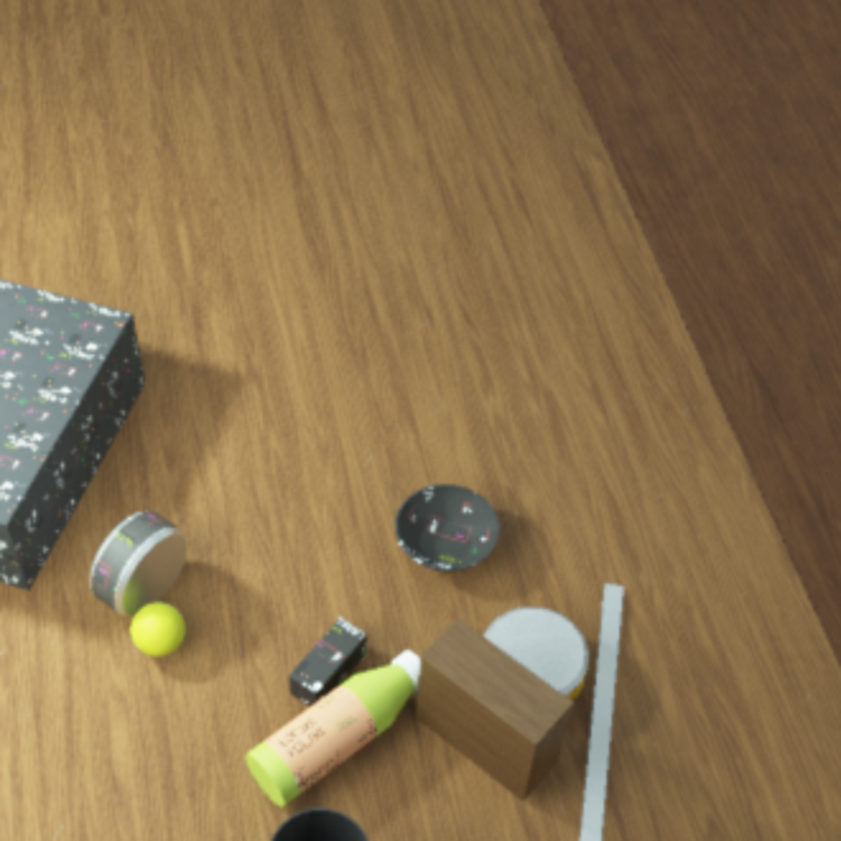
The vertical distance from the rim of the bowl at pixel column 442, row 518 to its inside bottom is 2.5 cm.
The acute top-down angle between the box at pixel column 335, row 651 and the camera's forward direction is 33 degrees.
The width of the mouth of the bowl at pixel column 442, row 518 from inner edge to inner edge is 8.4 cm.
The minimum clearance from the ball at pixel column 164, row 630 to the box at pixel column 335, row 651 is 9.6 cm.
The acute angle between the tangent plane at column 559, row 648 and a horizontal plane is 0 degrees.
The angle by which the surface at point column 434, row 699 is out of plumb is 0 degrees.
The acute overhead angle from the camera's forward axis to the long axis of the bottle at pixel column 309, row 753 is 47 degrees.
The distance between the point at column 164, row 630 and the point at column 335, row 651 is 13.7 cm.
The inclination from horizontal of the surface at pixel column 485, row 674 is 0 degrees.
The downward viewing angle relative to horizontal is 51 degrees.
